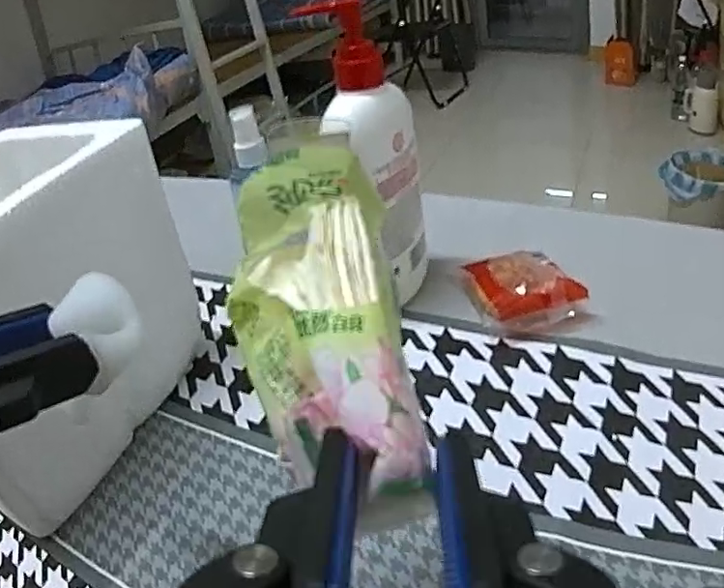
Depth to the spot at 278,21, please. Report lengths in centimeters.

The spot at 278,21 has a depth from the camera of 288.9 centimeters.

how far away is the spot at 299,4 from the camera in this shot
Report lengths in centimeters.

The camera is separated from the spot at 299,4 by 303.3 centimeters.

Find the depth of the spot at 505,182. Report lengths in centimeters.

The depth of the spot at 505,182 is 210.3 centimeters.

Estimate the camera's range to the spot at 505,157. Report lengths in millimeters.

In this image, the depth of the spot at 505,157 is roughly 2284 millimeters.

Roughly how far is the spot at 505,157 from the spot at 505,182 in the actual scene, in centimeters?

Going straight from the spot at 505,157 to the spot at 505,182 covers 23.4 centimeters.

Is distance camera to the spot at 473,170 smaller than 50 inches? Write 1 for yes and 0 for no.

0

